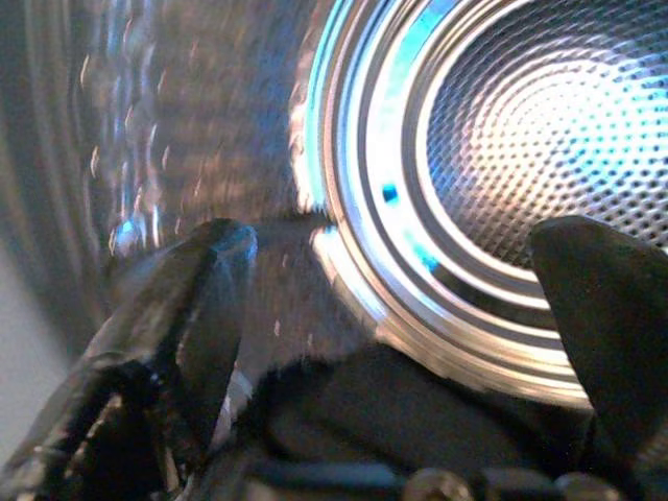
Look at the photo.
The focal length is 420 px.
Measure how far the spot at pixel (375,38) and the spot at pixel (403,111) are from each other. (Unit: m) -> It comes to 0.090 m.
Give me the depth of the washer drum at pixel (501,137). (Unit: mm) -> Its depth is about 487 mm.
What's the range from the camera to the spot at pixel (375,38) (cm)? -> I'd say 48.7 cm.
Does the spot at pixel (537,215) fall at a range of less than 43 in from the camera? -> Yes
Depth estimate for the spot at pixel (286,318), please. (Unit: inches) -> Its depth is about 19.8 in.
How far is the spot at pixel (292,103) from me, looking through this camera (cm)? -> The camera is 49.1 cm from the spot at pixel (292,103).
